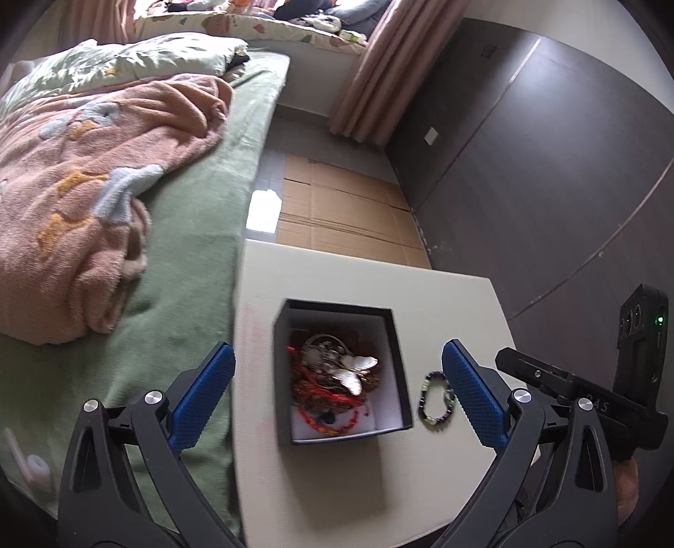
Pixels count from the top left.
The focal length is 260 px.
Measured from the camera, the butterfly ornament at pixel [358, 370] is 22.1 cm away.
Measured from the camera, the black box at pixel [398, 358] is 22.4 cm away.
Measured from the camera, the spot at pixel [509, 250] is 75.5 cm away.
Measured from the camera, the spot at pixel [417, 133] is 136.1 cm away.
Measured from the camera, the spot at pixel [188, 213] is 29.0 cm away.
Measured from the camera, the spot at pixel [241, 318] is 24.3 cm away.
From the lens, the spot at pixel [222, 189] is about 34.1 cm away.
